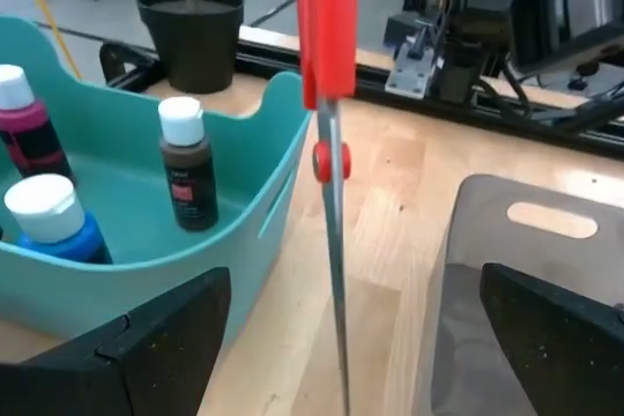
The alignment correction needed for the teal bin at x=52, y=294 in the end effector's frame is 118 millimeters left and 27 millimeters down.
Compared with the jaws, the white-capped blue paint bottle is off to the left.
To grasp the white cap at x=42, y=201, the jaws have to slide left.
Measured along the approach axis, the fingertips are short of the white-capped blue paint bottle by 66 millimeters.
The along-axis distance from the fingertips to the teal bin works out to 32 millimeters.
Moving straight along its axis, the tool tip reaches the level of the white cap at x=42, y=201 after 62 millimeters.
